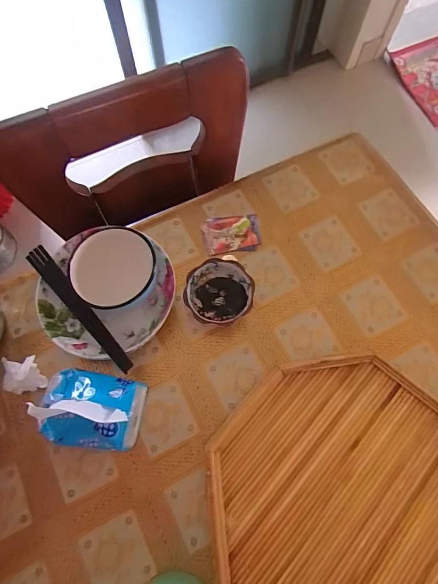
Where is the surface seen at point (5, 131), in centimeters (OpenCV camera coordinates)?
(-28.9, -21.6, 47.5)

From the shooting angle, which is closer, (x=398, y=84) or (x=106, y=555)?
(x=106, y=555)

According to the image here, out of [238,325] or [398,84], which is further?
[398,84]

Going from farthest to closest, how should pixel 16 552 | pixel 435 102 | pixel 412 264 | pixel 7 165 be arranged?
pixel 435 102 → pixel 412 264 → pixel 7 165 → pixel 16 552

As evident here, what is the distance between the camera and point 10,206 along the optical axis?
1362 millimetres

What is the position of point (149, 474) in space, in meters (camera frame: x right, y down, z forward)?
(-0.094, 0.248, 0.478)

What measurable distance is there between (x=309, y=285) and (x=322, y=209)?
14.8 cm

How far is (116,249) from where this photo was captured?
1.628 feet

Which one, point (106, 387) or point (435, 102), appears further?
point (435, 102)

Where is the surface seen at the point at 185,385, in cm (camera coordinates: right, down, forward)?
(-4.9, 13.7, 51.6)

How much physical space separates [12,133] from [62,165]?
75 millimetres

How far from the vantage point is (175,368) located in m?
0.526

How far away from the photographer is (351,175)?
648 millimetres

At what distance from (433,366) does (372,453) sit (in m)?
0.168

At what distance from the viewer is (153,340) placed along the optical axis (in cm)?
53.9

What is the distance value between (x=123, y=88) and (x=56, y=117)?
102mm

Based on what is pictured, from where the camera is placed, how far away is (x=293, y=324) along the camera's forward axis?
21.54 inches

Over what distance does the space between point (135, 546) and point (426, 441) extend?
15.93 inches

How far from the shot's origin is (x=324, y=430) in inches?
18.92

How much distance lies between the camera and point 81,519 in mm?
461

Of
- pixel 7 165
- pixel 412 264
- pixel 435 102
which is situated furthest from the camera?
pixel 435 102

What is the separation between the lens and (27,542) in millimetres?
450

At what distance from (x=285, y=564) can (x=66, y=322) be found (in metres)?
0.433
